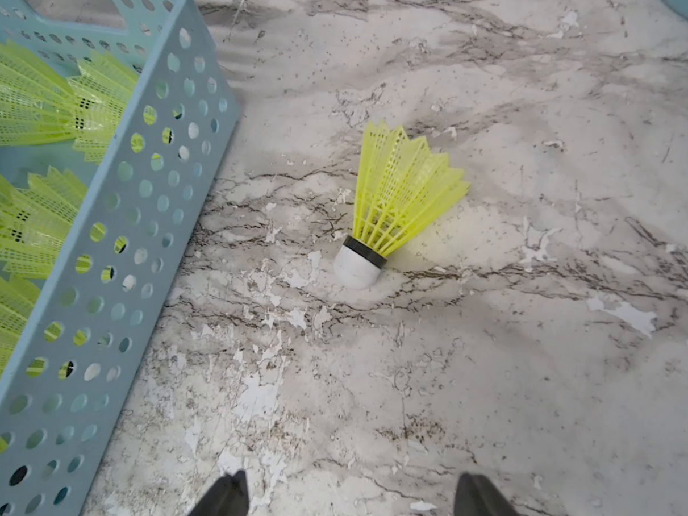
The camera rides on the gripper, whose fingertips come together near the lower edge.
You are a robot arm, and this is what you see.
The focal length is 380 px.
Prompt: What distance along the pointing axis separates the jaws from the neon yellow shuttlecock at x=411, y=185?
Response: 12.5 cm.

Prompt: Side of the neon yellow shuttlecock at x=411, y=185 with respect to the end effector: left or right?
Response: Right.

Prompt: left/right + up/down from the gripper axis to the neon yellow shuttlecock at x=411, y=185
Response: Right 3.3 cm, up 4.5 cm.

